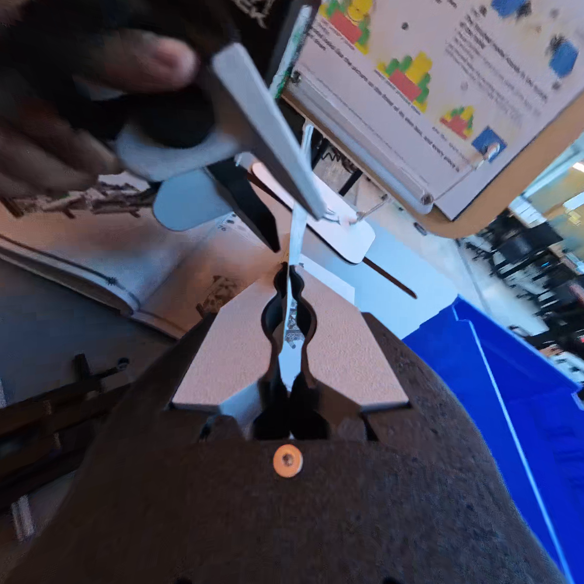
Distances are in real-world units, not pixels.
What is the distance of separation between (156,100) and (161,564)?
0.411 feet

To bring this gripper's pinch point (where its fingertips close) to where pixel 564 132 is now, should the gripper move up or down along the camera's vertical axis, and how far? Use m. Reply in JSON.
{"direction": "up", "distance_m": 0.154}

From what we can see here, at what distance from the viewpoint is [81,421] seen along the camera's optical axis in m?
0.116

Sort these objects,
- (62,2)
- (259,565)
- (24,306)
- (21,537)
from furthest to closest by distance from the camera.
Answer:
(24,306), (21,537), (62,2), (259,565)

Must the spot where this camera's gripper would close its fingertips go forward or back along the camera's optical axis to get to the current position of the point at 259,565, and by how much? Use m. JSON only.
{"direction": "back", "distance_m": 0.115}

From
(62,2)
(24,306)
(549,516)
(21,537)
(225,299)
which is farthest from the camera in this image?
(549,516)

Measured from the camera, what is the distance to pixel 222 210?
0.513ft

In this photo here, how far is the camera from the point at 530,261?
13.360ft

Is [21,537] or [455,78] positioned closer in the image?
[21,537]

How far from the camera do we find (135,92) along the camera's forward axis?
0.087 metres

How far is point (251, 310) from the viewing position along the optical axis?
0.097 metres

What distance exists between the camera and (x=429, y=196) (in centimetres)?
26.7

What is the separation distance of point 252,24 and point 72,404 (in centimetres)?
28.2

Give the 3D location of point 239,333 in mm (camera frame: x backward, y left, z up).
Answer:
(-86, 18, -15)

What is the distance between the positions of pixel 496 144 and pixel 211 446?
36.9 cm

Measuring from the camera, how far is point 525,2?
24.2cm

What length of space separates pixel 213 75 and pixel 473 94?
31.2 centimetres

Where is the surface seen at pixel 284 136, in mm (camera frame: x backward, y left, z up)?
(-94, 3, 59)

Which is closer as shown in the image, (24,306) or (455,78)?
(24,306)

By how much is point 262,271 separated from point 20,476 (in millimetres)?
202

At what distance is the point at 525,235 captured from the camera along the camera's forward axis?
3.823 metres

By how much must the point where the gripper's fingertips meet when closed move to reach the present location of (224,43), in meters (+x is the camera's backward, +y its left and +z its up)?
(0.071, 0.022, 0.068)

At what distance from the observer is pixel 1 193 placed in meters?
0.110

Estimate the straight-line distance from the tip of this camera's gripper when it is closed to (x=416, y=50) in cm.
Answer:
29.1

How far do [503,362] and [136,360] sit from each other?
368 millimetres

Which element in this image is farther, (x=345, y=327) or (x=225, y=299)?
(x=225, y=299)

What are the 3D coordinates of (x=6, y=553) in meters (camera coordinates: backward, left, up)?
(-0.098, 0.114, -0.105)
